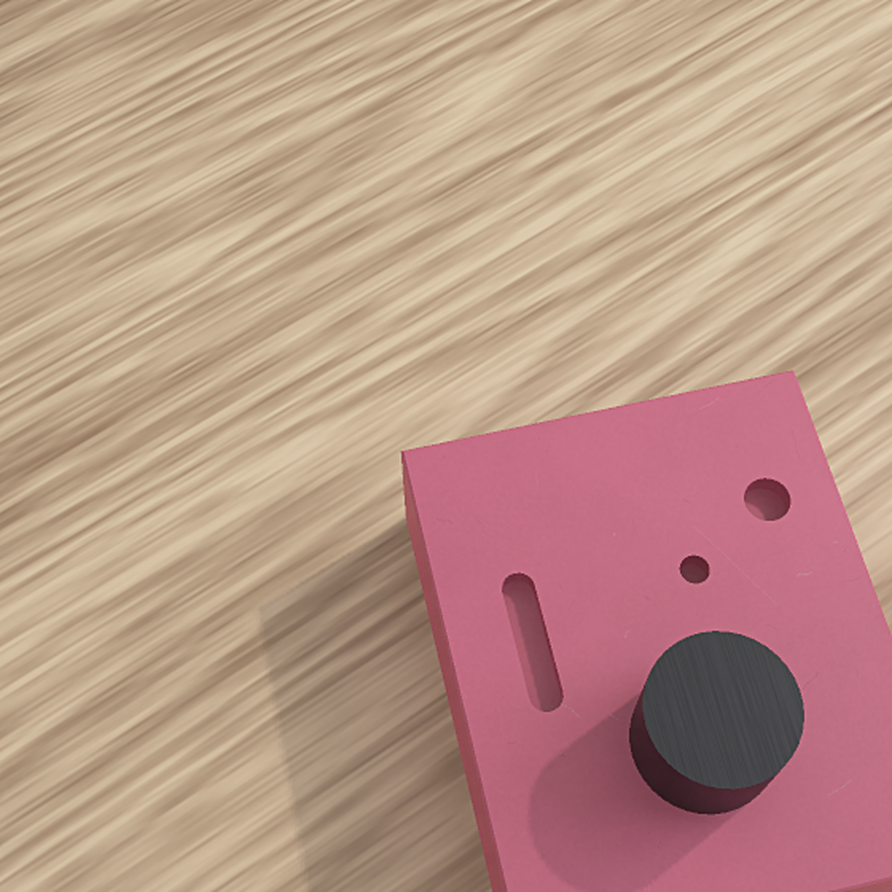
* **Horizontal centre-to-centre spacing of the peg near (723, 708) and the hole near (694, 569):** 0.03 meters
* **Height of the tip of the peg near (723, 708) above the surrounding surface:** 0.02 meters
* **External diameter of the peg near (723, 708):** 0.03 meters
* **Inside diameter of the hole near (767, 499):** 0.01 meters
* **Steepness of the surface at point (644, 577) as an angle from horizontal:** 0°
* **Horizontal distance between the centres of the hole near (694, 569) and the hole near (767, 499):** 0.02 meters
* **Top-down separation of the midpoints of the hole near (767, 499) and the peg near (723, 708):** 0.05 meters
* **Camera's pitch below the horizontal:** 65°
